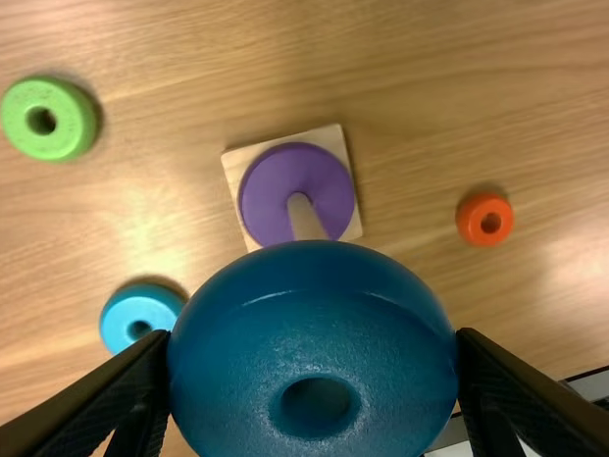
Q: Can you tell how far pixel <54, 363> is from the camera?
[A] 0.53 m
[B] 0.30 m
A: B
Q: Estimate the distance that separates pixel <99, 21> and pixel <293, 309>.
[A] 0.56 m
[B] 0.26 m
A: B
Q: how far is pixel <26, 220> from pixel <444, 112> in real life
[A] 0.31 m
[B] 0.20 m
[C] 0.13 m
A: A
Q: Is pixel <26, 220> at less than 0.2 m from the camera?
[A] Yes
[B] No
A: B
